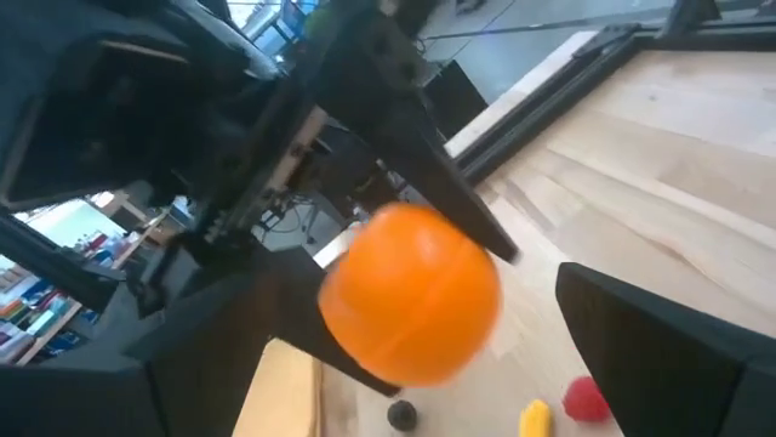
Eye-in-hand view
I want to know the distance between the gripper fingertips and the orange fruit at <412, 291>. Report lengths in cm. Around 0.5 centimeters, I'd say.
